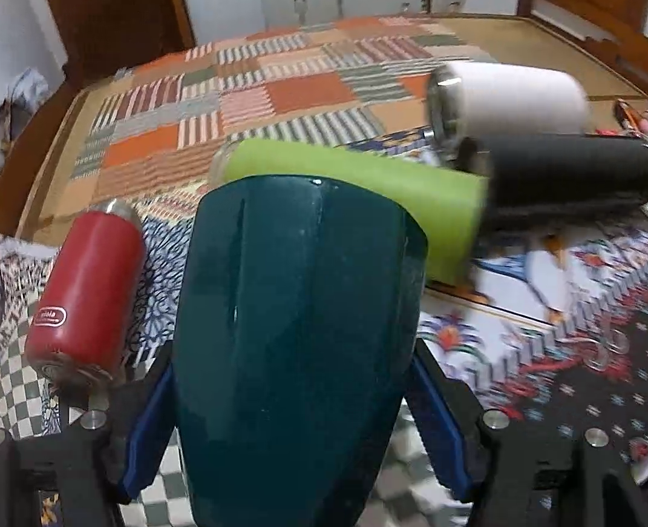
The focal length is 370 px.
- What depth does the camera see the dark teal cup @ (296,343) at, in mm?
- around 76 millimeters
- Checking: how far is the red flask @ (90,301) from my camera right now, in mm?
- around 173 millimeters
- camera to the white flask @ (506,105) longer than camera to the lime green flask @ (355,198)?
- yes
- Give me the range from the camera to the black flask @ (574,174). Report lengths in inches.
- around 8.0 inches
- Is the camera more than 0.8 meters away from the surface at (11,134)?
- yes
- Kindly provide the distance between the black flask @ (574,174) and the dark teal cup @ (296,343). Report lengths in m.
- around 0.227 meters
